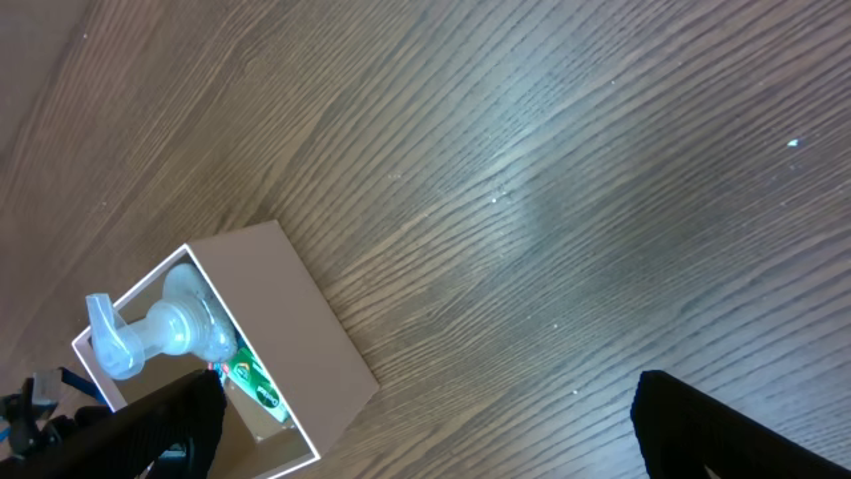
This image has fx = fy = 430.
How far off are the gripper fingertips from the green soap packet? 38.7 centimeters
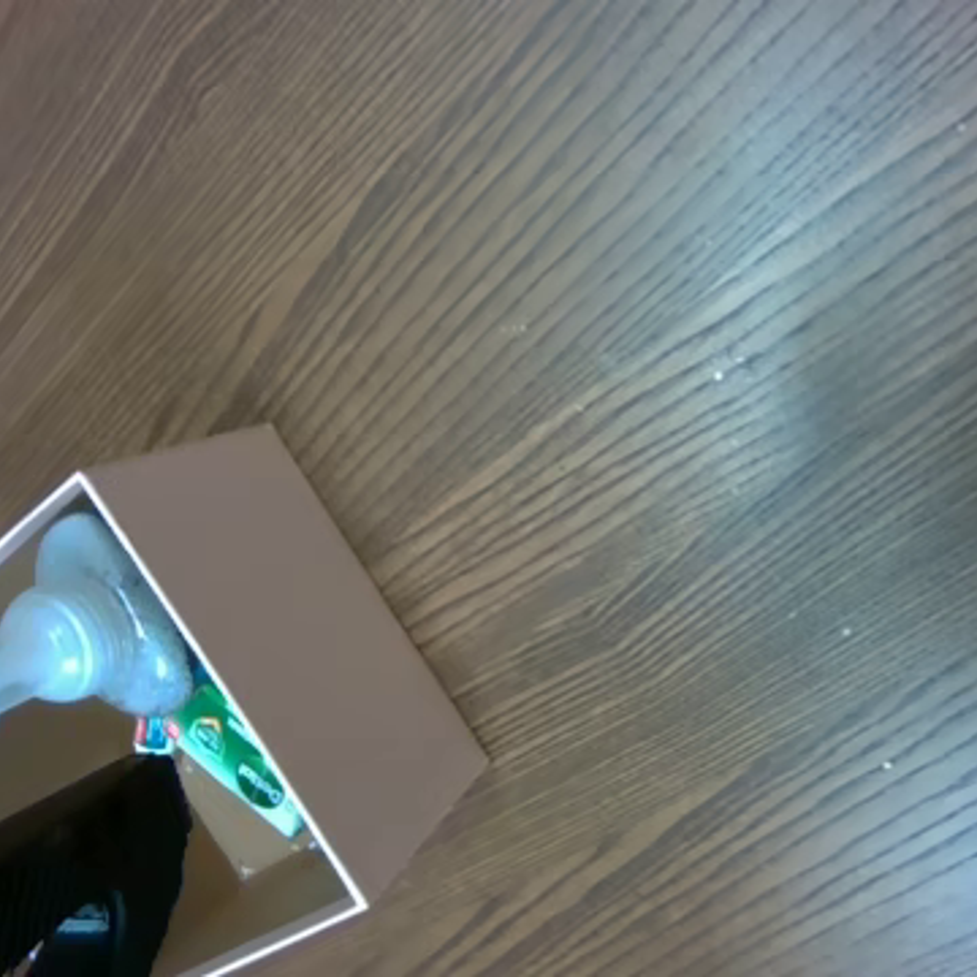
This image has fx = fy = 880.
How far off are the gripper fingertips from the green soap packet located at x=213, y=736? 38.0 centimeters
